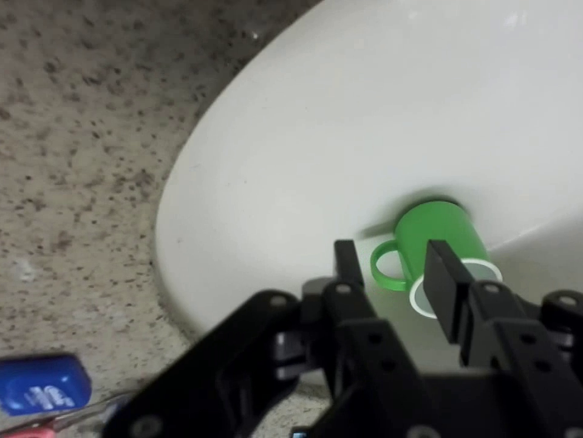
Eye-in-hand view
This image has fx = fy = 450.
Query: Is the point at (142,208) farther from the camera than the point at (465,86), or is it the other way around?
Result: point at (465,86)
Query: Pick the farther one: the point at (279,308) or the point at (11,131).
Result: point at (11,131)
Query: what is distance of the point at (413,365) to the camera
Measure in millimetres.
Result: 89
